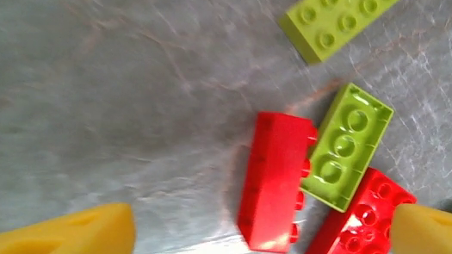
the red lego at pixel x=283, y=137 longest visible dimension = 6.3 cm
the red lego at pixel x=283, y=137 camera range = 15.7 cm
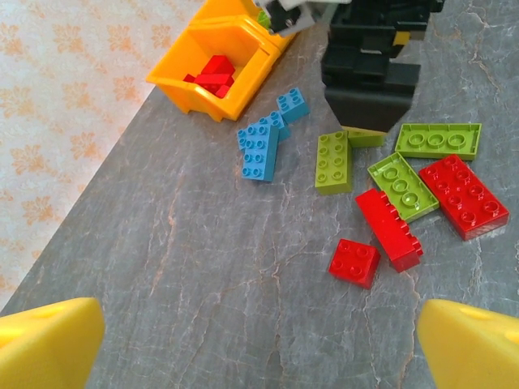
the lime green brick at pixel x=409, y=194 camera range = 27.2 cm
